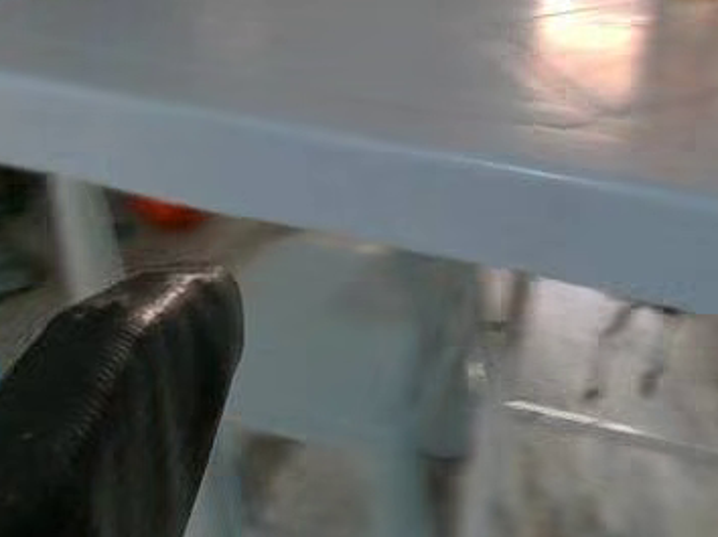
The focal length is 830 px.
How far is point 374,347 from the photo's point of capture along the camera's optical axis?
947 mm

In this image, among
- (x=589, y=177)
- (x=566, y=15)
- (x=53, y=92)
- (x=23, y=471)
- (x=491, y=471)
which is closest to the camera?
(x=23, y=471)

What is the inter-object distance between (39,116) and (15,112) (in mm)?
12

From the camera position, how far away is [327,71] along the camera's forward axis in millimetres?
343

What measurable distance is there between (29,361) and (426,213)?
211 millimetres

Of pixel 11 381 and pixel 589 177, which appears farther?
pixel 589 177

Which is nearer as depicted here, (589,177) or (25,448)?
(25,448)

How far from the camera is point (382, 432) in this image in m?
0.84

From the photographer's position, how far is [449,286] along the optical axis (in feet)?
2.92

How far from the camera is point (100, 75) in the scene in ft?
1.10

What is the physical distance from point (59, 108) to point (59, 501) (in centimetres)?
29.4

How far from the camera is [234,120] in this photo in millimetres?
303

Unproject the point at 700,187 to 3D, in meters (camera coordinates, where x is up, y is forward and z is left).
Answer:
(0.025, 0.247, -0.106)

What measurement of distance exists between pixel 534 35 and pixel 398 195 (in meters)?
0.15

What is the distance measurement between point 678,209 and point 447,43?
0.17m

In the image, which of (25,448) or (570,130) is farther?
(570,130)

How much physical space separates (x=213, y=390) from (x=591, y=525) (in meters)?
1.07

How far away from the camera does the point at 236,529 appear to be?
102.0 centimetres

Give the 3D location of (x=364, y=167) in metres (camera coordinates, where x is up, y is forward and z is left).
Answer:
(0.035, 0.285, -0.002)

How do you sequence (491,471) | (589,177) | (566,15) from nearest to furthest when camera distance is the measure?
1. (589,177)
2. (566,15)
3. (491,471)

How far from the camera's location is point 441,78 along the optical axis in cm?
33.6

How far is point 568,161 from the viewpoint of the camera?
265 mm

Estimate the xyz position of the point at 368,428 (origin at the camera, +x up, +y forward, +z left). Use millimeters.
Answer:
(-162, 846, -10)
